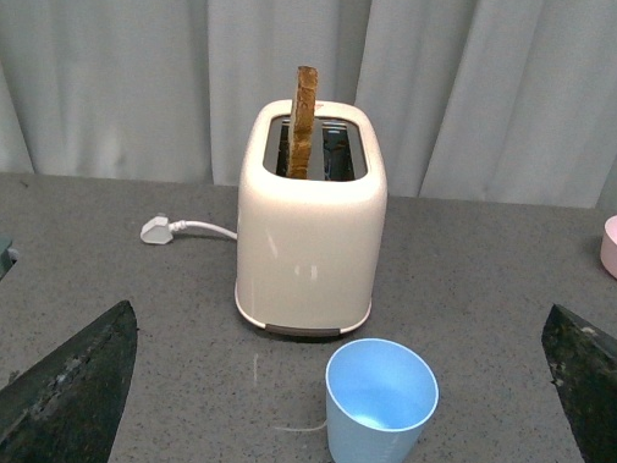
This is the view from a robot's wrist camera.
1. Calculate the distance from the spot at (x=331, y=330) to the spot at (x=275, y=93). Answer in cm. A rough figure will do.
Approx. 34cm
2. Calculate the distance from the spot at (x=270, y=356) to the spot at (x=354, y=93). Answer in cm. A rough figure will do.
Approx. 38cm
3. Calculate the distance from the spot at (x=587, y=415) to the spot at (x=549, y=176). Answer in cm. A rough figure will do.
Approx. 70cm
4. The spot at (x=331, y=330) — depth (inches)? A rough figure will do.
Approx. 18in
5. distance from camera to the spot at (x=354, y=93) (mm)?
Approx. 668mm
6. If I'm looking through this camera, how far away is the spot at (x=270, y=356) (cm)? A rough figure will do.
Approx. 46cm
